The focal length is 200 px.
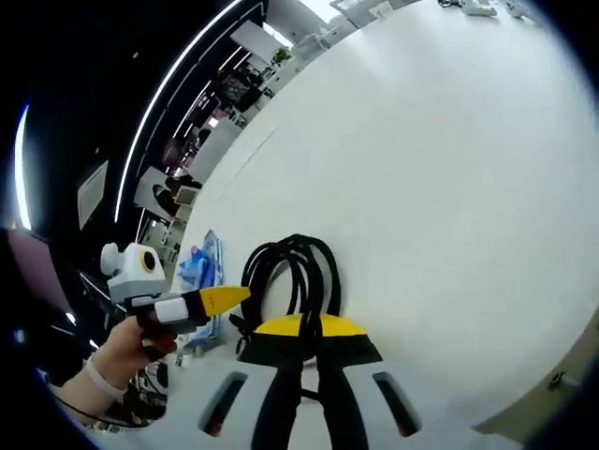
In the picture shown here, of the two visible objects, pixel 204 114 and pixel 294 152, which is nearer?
pixel 294 152

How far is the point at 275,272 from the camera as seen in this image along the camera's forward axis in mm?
196

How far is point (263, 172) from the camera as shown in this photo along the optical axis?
35.1cm

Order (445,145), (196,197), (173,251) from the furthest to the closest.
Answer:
(173,251) > (196,197) > (445,145)

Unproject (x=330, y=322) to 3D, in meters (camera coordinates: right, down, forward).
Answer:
(0.011, 0.050, 0.095)

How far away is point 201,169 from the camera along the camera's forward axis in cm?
108.5

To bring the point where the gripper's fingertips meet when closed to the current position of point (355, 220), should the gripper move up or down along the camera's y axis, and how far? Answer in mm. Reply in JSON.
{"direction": "up", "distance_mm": 61}

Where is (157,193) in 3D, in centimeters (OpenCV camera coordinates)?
(-263.1, -59.4, 265.0)

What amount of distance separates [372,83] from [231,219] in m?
0.348

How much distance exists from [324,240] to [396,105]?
17.0 cm

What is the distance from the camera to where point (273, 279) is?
193 mm

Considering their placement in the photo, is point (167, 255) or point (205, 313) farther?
point (167, 255)

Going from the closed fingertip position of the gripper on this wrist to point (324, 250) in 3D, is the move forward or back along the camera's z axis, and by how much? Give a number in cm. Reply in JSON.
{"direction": "forward", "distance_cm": 2.1}

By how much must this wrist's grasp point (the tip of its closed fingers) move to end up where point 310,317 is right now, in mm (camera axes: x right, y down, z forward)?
(-11, -4, -22)

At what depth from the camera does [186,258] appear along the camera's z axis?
586mm

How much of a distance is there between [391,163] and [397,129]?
4.4cm

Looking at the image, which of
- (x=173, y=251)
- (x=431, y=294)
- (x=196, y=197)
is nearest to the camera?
(x=431, y=294)

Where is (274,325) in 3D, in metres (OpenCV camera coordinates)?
(-0.018, 0.050, 0.092)

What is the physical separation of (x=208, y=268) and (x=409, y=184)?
1.107 ft

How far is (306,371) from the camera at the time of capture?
0.385 ft

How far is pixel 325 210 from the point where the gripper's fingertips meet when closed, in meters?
0.090

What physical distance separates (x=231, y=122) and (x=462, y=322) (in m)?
1.278

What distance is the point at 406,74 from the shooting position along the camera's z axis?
18.4 cm

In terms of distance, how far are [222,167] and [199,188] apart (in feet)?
7.684

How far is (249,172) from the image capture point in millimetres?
427

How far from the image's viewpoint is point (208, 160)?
3.498ft

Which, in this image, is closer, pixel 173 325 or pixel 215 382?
pixel 215 382
